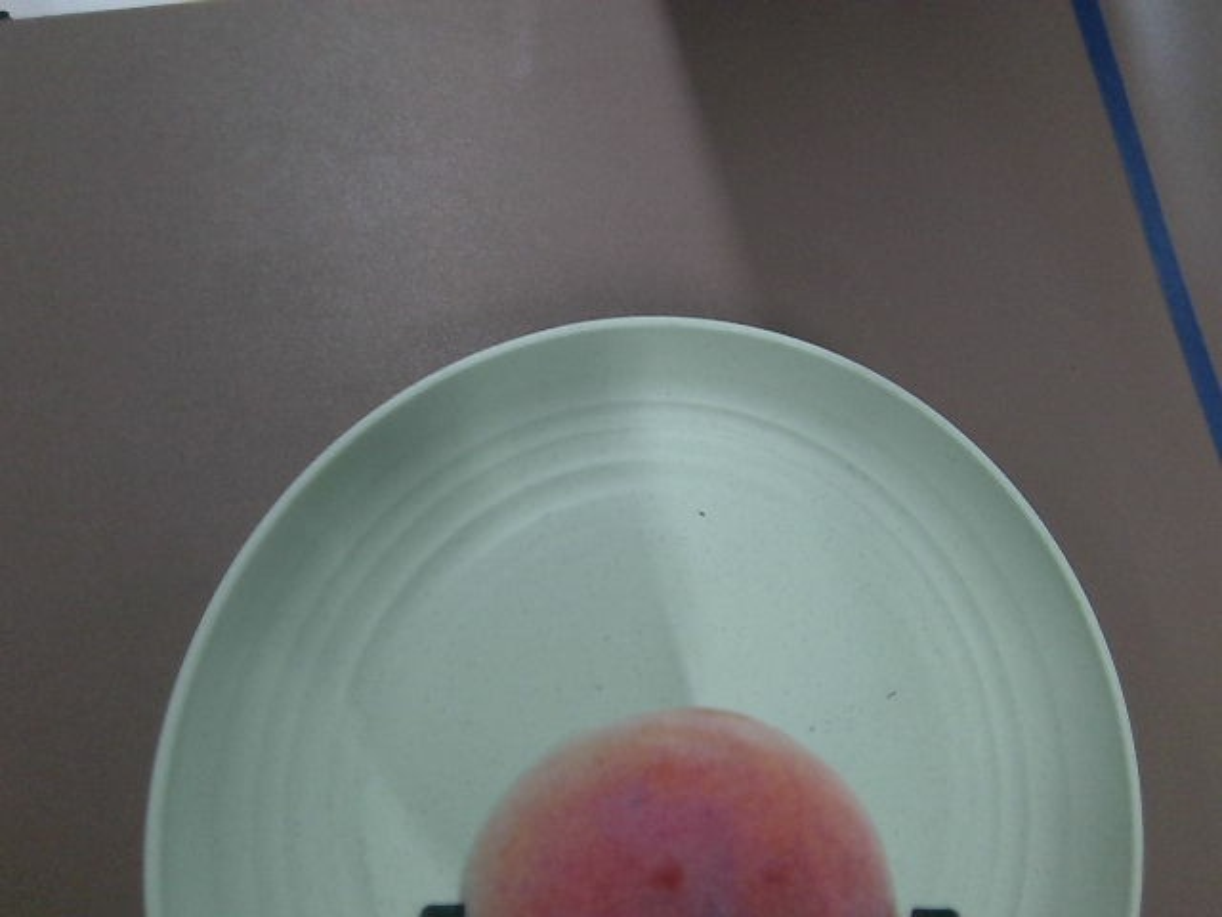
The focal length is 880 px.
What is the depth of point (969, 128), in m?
0.285
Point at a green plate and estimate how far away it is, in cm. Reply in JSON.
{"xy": [608, 520], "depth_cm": 22.9}
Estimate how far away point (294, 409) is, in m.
0.224
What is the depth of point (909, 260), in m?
0.271
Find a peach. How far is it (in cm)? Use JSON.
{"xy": [673, 812], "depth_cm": 20.1}
